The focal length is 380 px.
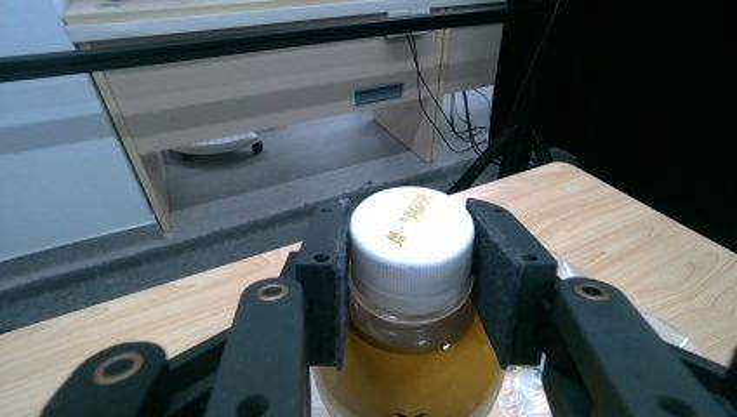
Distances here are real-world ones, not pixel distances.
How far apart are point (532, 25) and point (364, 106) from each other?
0.658 meters

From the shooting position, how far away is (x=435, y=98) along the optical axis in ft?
5.344

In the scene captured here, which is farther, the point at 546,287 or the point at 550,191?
the point at 550,191

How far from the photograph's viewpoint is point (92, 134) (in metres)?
1.124

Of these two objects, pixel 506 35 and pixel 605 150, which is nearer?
pixel 506 35

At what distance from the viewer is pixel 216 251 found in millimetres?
1334

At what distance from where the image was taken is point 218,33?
109.6 cm

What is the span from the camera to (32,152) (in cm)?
108.1

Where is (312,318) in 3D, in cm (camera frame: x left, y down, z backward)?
(1.1, 2.2, -7.5)

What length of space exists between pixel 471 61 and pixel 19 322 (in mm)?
1823

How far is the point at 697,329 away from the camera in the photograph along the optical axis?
36.5cm

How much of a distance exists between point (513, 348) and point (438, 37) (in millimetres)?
1578

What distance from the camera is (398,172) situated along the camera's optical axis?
1.736m

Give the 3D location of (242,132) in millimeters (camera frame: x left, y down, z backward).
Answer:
(458, -275, -1364)

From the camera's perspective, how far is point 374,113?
2.144 meters

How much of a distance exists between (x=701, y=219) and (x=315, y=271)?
1.585 metres

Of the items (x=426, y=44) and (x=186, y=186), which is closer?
(x=426, y=44)

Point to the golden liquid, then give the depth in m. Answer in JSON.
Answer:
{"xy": [409, 369], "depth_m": 0.084}
